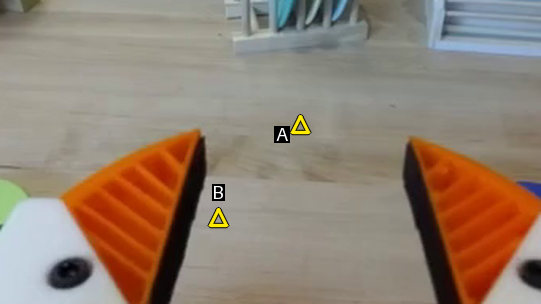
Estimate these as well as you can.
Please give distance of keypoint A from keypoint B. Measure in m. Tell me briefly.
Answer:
Just about 0.110 m.
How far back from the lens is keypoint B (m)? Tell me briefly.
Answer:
0.388 m or so.
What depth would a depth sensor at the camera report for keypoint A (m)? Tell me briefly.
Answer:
Roughly 0.456 m from the viewpoint.
